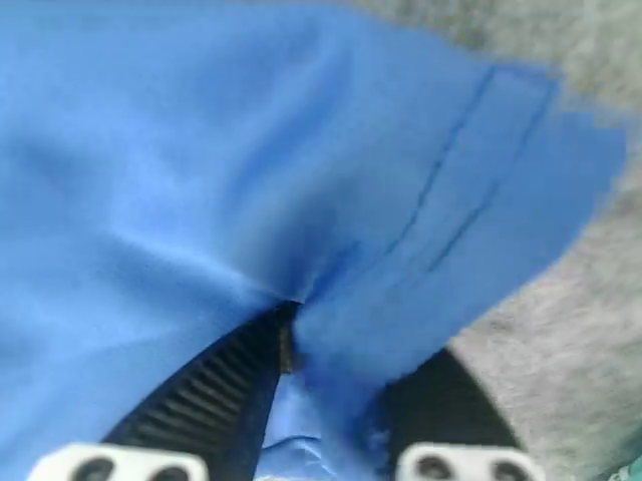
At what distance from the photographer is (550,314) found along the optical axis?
0.116 meters

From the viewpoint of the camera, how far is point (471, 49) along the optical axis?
3.08 inches

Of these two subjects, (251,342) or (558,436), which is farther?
(558,436)

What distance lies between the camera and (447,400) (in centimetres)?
9.2

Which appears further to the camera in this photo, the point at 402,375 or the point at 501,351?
the point at 501,351

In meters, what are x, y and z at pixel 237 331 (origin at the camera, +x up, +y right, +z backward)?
(-0.023, -0.024, -0.114)

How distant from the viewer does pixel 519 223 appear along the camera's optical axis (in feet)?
0.312

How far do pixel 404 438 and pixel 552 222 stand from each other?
53 mm

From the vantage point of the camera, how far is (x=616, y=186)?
90 millimetres

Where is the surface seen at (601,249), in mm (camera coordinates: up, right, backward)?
(-2, 61, -102)

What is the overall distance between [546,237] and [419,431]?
4.8 centimetres

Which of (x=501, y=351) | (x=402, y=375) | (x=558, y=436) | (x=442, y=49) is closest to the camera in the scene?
(x=442, y=49)

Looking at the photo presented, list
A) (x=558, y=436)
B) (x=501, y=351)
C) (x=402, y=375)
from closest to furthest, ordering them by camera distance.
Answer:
1. (x=402, y=375)
2. (x=501, y=351)
3. (x=558, y=436)

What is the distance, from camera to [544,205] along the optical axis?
9.2cm

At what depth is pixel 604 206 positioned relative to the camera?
0.093 m

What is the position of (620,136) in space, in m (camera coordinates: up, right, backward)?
(0.020, 0.054, -0.085)

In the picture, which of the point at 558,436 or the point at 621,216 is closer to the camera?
the point at 621,216

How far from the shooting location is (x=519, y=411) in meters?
0.144

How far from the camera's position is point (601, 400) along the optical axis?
0.139m

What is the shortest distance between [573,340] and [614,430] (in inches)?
2.12

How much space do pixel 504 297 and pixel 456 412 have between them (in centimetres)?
3.2

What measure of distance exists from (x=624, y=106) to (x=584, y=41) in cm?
1.6

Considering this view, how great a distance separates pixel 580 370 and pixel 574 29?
0.315 feet
